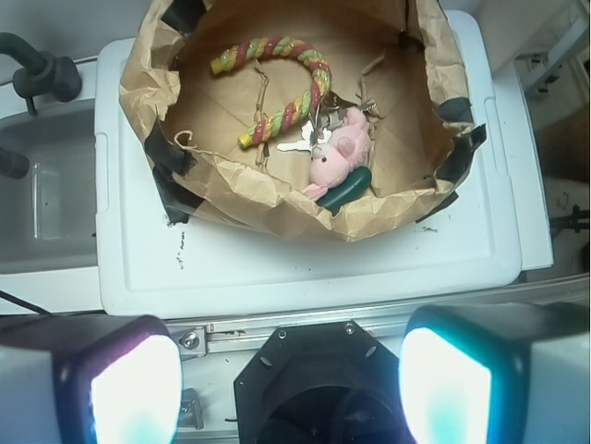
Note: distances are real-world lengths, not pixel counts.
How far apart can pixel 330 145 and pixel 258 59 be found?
0.128m

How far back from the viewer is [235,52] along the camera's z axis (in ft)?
0.980

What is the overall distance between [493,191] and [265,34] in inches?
11.15

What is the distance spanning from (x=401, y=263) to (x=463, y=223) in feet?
0.249

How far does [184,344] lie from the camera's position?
11.63 inches

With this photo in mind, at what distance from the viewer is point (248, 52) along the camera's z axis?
11.88 inches

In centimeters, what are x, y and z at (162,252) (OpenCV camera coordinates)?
(-11.8, 2.5, 30.2)

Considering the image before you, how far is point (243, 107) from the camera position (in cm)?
30.8

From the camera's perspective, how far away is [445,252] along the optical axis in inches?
11.67

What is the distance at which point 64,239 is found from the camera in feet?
1.052

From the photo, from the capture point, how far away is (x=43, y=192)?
325 millimetres

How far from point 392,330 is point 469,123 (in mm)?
195

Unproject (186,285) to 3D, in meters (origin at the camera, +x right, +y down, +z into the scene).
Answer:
(-0.093, 0.058, 0.299)

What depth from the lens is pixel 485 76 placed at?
30.5 centimetres
